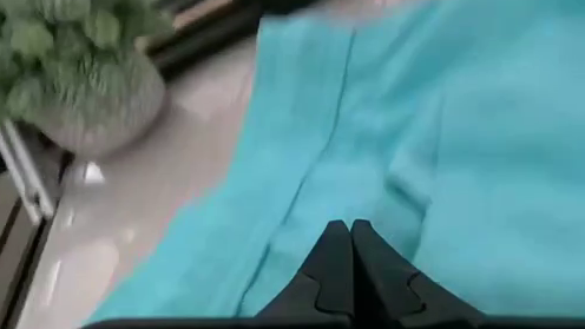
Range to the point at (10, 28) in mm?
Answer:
207 millimetres from the camera.
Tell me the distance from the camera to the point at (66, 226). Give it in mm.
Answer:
254 millimetres.
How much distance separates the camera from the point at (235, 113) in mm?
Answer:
Its depth is about 260 millimetres.
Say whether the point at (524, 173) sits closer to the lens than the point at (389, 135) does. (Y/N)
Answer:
Y
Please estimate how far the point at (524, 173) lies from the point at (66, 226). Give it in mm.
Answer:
Around 263 millimetres.
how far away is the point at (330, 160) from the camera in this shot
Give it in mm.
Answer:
About 194 millimetres from the camera.
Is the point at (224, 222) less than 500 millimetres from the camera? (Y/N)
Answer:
Y
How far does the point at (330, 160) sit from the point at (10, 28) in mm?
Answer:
Just about 180 millimetres.
